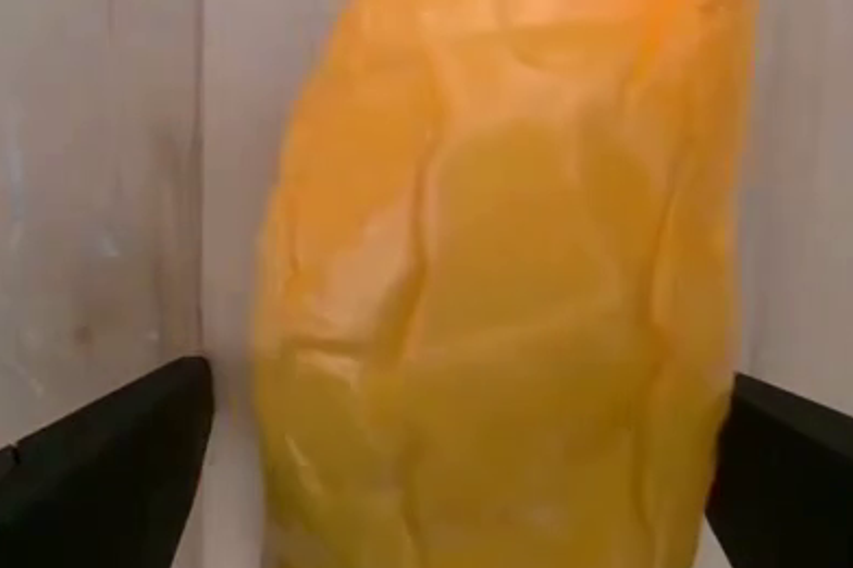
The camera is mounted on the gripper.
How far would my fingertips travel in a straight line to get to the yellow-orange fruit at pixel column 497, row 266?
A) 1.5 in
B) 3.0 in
A
